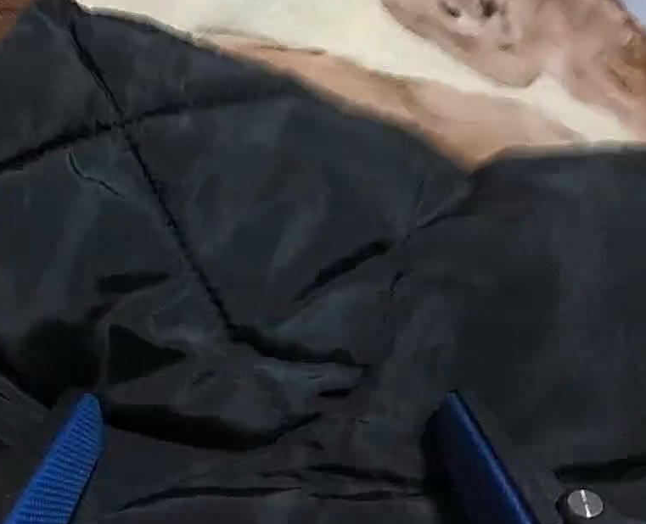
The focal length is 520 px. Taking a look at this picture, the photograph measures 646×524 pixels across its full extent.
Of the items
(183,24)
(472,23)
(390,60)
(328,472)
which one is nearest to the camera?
(328,472)

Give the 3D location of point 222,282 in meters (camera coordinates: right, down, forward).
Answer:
(-0.025, 0.005, 0.127)

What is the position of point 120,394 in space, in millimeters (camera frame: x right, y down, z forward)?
(-47, 32, 114)

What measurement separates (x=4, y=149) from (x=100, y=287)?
0.162 ft

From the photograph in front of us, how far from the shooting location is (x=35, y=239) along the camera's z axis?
11.6cm

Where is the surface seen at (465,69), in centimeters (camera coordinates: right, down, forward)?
(12.7, -16.5, 42.1)

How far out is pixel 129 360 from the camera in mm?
116

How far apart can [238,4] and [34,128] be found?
269 millimetres

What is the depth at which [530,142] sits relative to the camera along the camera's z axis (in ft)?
1.247

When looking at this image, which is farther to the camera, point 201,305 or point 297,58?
point 297,58

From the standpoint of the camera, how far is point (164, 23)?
0.303m

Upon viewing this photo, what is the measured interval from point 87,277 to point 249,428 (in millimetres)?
53

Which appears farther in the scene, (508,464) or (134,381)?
(134,381)

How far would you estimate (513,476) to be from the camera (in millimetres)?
81

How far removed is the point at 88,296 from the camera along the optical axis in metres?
0.117

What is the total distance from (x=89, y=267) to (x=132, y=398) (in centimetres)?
3.4

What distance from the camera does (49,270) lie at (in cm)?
11.5

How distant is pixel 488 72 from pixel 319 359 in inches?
15.40

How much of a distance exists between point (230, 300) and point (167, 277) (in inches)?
0.65

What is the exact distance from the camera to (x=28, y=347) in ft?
0.363

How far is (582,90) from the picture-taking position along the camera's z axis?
1.664ft

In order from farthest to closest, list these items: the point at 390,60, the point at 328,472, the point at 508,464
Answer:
the point at 390,60
the point at 328,472
the point at 508,464

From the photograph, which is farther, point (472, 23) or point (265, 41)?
point (472, 23)
